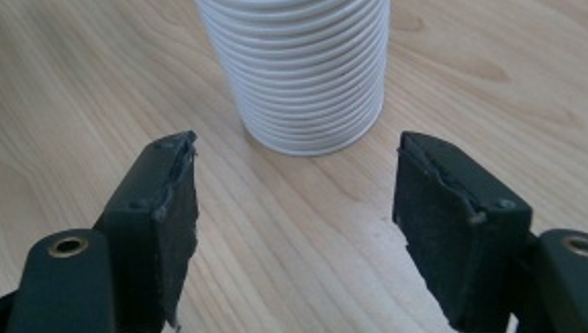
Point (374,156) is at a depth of 8.1 inches.
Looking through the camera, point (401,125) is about 8.3 inches away.
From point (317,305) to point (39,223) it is 5.6 inches.
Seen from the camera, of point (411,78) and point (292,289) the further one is point (411,78).
